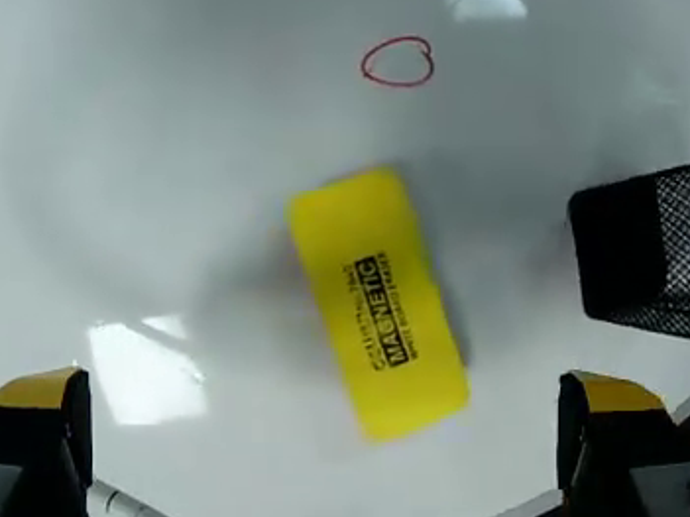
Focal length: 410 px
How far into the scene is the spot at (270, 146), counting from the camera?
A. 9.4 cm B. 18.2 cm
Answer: B. 18.2 cm
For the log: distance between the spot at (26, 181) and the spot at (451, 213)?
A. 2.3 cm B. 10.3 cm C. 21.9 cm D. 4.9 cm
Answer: C. 21.9 cm
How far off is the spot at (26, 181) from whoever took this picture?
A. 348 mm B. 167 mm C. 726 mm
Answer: B. 167 mm
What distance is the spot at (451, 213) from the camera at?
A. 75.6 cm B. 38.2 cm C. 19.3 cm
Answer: C. 19.3 cm
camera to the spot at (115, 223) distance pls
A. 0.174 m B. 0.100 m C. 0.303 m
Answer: A. 0.174 m
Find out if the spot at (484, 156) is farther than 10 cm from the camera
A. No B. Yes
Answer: B. Yes
